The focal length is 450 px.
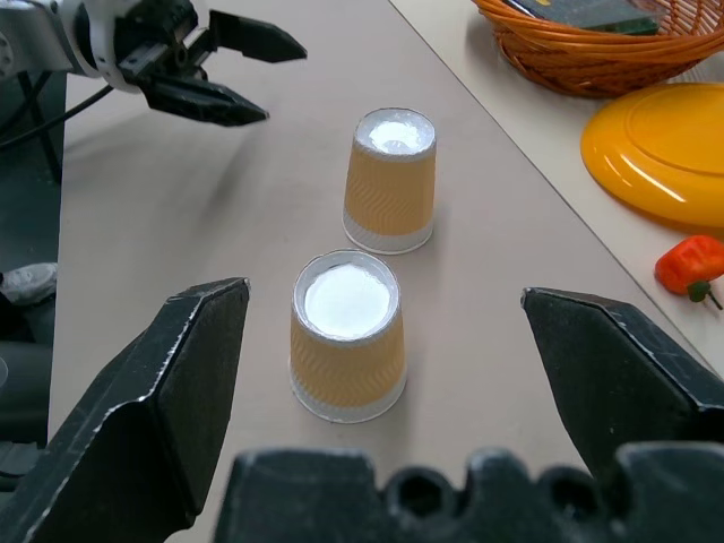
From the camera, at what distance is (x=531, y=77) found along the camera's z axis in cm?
47.6

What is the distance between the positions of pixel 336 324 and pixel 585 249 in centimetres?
23.3

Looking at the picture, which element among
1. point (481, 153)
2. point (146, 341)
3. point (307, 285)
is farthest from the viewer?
point (481, 153)

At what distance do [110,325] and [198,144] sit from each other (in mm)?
188

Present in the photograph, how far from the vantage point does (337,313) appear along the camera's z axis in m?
0.210

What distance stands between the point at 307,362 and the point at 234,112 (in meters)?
0.162

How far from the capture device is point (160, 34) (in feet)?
0.928

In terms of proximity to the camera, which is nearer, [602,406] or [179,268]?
[602,406]

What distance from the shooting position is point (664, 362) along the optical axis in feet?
0.207

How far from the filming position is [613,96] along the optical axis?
45.6 centimetres

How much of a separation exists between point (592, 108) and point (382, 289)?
372 mm

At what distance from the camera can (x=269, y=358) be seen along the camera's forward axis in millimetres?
282

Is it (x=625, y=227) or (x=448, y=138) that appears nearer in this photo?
(x=625, y=227)

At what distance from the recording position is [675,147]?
1.187 ft

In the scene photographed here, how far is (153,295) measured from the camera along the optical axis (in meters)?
0.307

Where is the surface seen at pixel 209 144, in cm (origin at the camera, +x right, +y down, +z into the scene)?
(-13.3, -11.3, 40.6)

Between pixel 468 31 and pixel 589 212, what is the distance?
318mm

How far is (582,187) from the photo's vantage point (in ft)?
1.261

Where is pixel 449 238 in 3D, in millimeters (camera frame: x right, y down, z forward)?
(72, -24, 347)

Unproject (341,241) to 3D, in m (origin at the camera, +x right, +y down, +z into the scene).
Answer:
(-0.012, -0.021, 0.343)

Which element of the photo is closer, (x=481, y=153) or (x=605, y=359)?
(x=605, y=359)

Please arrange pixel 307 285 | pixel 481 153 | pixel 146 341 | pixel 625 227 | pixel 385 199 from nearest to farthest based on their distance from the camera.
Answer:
pixel 146 341
pixel 307 285
pixel 385 199
pixel 625 227
pixel 481 153

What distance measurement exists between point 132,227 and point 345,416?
22.1 centimetres
